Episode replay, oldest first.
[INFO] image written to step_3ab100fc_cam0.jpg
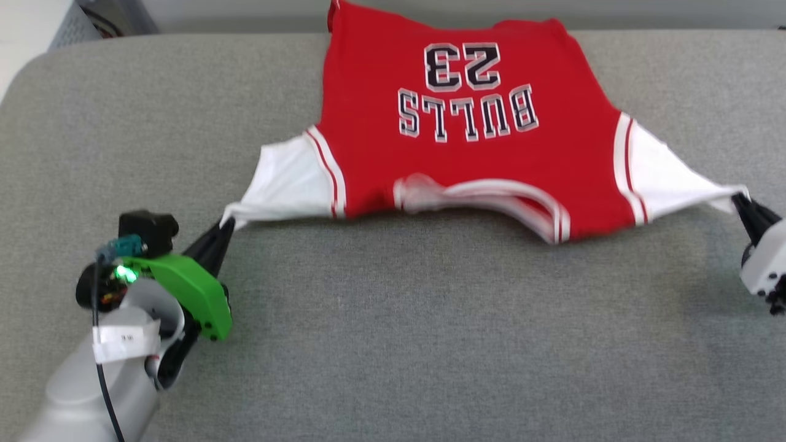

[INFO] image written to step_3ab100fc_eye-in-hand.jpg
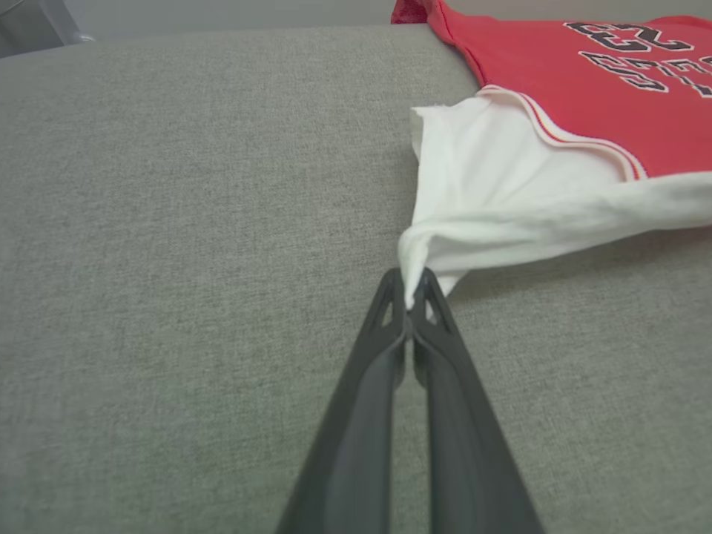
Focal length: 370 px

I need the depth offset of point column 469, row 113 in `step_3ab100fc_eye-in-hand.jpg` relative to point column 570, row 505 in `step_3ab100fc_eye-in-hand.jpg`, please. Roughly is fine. 55 mm.
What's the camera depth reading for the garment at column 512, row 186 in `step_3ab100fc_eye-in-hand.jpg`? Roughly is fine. 143 mm.
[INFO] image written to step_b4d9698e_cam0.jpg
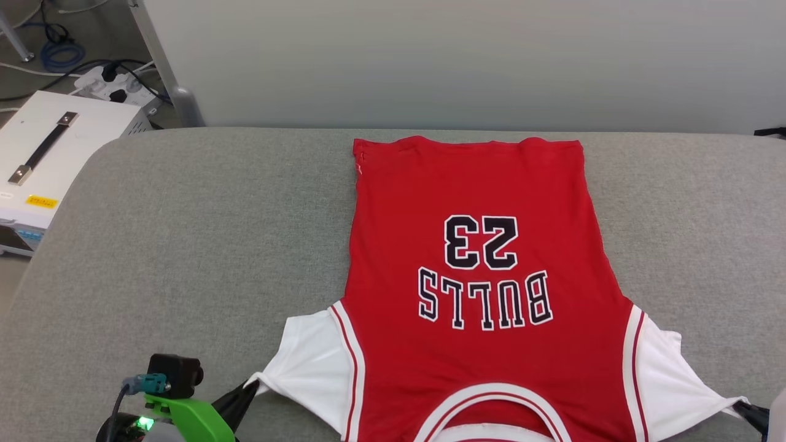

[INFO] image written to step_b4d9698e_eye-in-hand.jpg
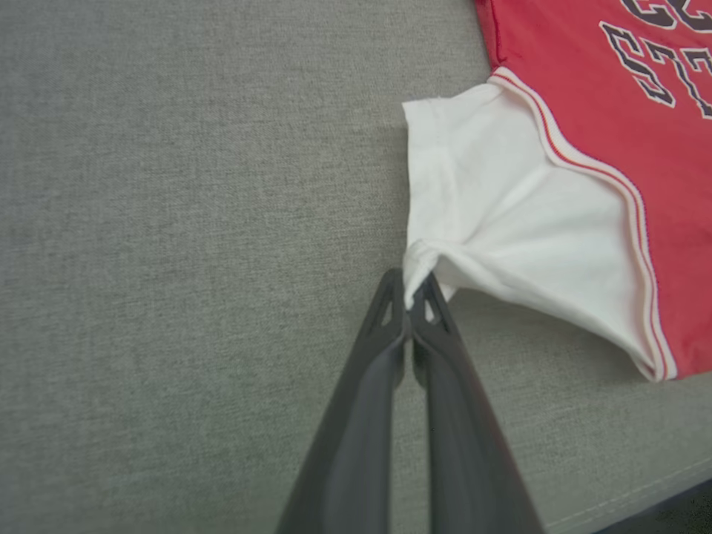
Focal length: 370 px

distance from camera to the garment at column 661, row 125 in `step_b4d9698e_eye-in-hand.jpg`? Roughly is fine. 179 mm.
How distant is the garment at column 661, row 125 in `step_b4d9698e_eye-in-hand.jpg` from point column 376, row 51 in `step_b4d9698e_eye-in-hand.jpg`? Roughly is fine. 162 mm.
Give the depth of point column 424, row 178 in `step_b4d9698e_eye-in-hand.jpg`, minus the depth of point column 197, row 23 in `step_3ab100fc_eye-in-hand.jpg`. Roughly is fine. -316 mm.
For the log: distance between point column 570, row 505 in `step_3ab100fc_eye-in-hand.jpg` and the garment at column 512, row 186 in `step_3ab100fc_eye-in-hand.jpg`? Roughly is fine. 115 mm.
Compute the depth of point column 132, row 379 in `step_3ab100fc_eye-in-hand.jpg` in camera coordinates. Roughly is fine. 131 mm.
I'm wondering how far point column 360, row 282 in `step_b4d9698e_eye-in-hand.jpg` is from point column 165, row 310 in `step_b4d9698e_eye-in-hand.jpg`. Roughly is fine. 71 mm.
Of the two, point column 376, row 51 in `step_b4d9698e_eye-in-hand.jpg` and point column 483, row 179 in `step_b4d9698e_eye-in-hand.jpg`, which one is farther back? Point column 376, row 51 in `step_b4d9698e_eye-in-hand.jpg`.
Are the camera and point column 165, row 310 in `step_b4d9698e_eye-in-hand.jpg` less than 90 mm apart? No.
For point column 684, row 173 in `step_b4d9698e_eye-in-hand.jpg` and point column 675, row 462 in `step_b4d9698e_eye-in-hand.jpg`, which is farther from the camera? Point column 684, row 173 in `step_b4d9698e_eye-in-hand.jpg`.
